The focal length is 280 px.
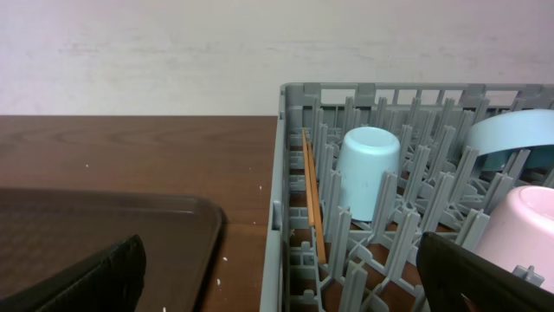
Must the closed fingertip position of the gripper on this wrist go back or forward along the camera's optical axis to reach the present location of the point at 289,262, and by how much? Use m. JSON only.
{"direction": "forward", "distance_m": 0.176}

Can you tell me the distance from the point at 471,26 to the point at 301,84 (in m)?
0.337

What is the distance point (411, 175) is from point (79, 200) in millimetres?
424

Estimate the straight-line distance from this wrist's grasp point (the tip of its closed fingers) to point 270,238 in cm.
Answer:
9.5

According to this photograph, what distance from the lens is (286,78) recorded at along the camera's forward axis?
1.874 ft

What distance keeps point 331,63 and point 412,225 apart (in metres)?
0.406

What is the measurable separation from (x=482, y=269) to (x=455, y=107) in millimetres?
514

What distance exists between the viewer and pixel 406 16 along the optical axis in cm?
51.1

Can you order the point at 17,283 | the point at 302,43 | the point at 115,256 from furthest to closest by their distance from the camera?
1. the point at 302,43
2. the point at 17,283
3. the point at 115,256

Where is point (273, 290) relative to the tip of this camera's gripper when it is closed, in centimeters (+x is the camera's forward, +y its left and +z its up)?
(5.9, 0.0, -4.0)

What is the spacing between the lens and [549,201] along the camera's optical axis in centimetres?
20.3

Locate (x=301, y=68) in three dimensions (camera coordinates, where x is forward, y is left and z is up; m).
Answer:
(0.561, -0.054, 0.172)

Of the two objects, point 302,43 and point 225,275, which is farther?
point 302,43

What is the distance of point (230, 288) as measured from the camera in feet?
0.868

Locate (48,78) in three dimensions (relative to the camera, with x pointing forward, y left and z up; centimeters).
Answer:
(59.4, 48.2, 16.3)

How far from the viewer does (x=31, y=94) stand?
61.5 cm

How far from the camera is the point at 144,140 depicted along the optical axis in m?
0.517

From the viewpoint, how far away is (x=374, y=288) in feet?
0.787

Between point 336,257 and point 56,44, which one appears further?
point 56,44

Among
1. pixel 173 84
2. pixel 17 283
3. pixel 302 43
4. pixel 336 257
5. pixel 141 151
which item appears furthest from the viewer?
pixel 173 84

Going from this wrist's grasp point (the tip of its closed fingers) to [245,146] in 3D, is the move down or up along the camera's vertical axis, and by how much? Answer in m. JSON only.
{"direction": "up", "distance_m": 0.049}

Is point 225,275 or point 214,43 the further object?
point 214,43

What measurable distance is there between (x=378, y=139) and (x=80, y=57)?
1.988 ft

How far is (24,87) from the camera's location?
60.6cm

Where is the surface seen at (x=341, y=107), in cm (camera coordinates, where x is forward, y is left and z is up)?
(51.1, -12.2, 8.5)

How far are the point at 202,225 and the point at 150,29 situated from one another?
412 millimetres

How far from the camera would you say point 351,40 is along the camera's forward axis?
1.748 ft
